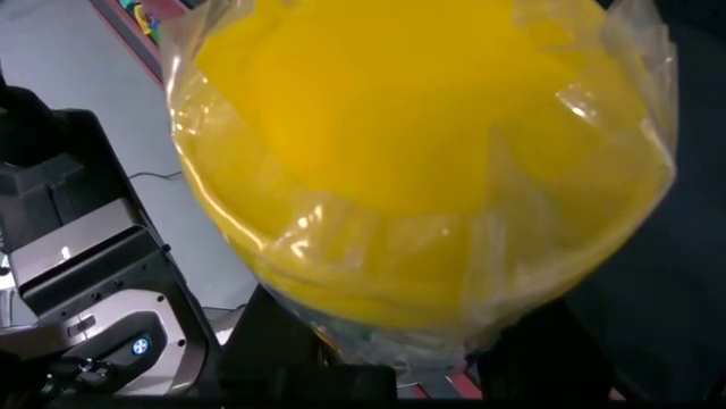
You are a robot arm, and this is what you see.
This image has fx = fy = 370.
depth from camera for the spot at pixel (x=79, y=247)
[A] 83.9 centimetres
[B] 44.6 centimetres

B

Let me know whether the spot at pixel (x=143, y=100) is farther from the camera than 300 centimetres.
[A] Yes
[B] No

B

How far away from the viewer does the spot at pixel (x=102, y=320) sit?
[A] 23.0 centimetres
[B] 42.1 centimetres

B

